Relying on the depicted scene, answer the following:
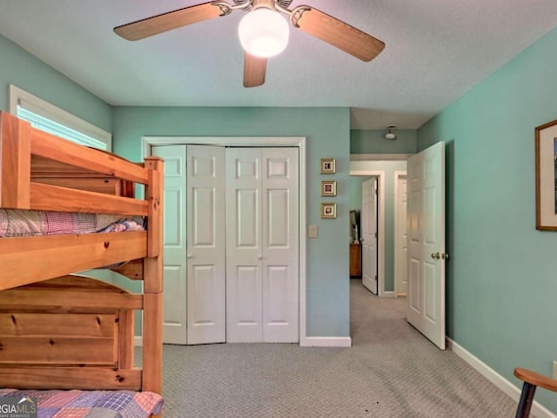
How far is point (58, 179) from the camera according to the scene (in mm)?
1309

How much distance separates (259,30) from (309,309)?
2495 millimetres

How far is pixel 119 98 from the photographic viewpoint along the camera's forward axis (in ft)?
9.18

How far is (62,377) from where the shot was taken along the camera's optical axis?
4.57ft

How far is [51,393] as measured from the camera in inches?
53.1

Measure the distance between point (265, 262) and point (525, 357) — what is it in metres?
2.09

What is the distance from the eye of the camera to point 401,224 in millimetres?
4739

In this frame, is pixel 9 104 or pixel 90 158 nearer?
pixel 90 158

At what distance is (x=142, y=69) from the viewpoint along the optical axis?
222cm

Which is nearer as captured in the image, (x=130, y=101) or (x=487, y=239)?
(x=487, y=239)

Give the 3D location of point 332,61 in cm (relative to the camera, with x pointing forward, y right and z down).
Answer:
(206, 38, -103)

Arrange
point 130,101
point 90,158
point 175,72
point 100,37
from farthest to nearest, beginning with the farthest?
point 130,101
point 175,72
point 100,37
point 90,158

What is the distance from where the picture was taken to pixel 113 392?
1346mm

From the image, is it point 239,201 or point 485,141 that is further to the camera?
point 239,201

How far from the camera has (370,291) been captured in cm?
504

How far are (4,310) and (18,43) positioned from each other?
5.37 ft

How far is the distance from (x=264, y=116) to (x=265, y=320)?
2021 millimetres

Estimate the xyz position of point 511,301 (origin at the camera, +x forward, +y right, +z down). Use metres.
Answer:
(2.02, 1.62, 0.64)

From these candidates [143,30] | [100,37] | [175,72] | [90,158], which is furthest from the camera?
[175,72]

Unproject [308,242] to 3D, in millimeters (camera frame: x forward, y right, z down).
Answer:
(2935, 303, 327)

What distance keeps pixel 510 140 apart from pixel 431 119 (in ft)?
4.12

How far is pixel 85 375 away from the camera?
54.7 inches

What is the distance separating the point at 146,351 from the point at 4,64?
193cm
